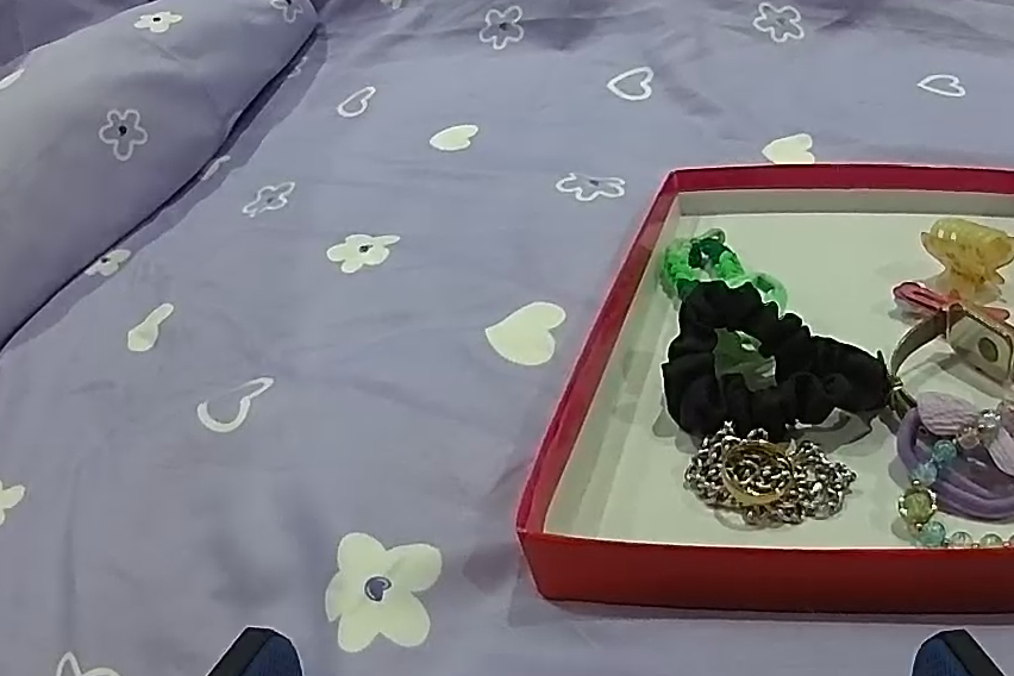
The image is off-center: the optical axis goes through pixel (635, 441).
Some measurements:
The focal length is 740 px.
<question>How many meters is the black scrunchie from the camera along each axis? The axes are x right, y down, z forward; give signed x, y, z.</question>
<answer>(0.077, -0.018, 0.256)</answer>
